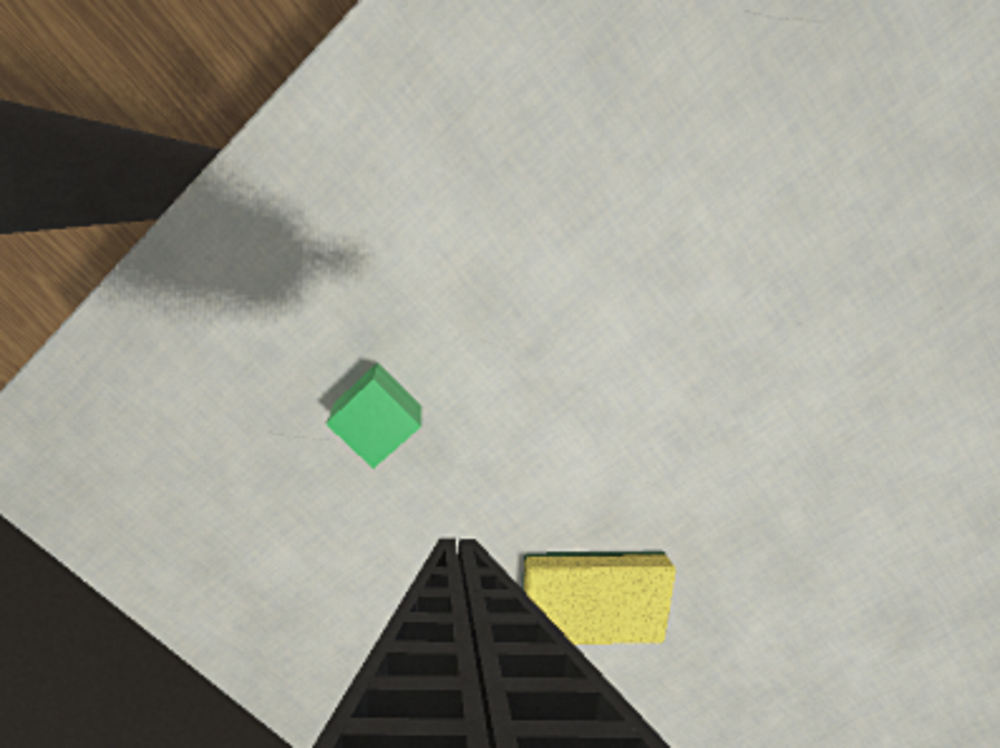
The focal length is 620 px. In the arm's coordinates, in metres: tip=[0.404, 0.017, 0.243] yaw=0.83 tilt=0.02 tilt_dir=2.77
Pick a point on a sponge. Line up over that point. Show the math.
Sponge: pixel (603, 595)
Spot straight below the gripper: (432, 313)
Offset right in the image ≈ 0.137 m
Offset up in the image ≈ -0.211 m
Image right, in the arm's axes = (cos(yaw), sin(yaw)) = (cos(0.83), sin(0.83)) = (0.675, 0.738)
Image up, in the arm's axes = (-sin(yaw), cos(yaw)) = (-0.738, 0.675)
Move = offset right · image right + offset up · image up = 0.137 · (0.675, 0.738) + (-0.211) · (-0.738, 0.675) = (0.248, -0.041) m
New position = tip + move = (0.404, 0.017) + (0.248, -0.041) = (0.652, -0.024) m
Distance to move = √(0.248² + (-0.041)²) = 0.251 m
Lined up to begin with (within 0.02 m)? 0.251 ≥ 0.02, so no
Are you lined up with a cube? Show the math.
Cube: pixel (376, 416)
Spot straight below the gripper: (432, 313)
Offset right in the image ≈ -0.036 m
Offset up in the image ≈ -0.060 m
Image right, in the arm's axes = (cos(yaw), sin(yaw)) = (cos(0.83), sin(0.83)) = (0.675, 0.738)
Image up, in the arm's axes = (-sin(yaw), cos(yaw)) = (-0.738, 0.675)
Move = offset right · image right + offset up · image up = -0.036 · (0.675, 0.738) + (-0.060) · (-0.738, 0.675) = (0.020, -0.067) m
New position = tip + move = (0.404, 0.017) + (0.020, -0.067) = (0.424, -0.050) m
Distance to move = √(0.020² + (-0.067)²) = 0.070 m
Lined up (within 0.02 m)? 0.070 ≥ 0.02, so no
